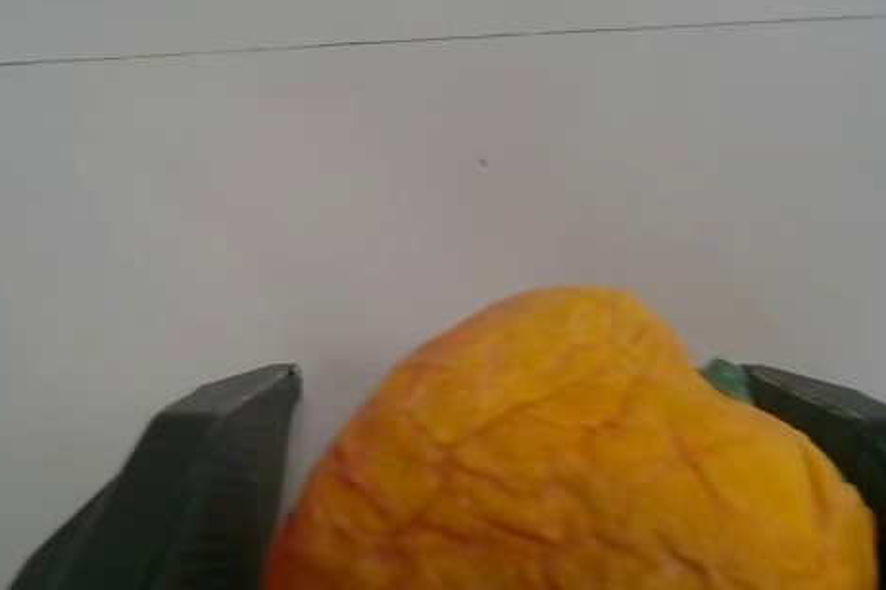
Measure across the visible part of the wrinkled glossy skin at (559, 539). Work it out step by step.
Real size: about 5.2 cm
Edges: (277, 539), (873, 539)
Size in pixels = 873 - 277 = 596 px
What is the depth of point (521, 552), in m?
0.06
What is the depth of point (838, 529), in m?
0.06
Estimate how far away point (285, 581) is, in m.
0.06
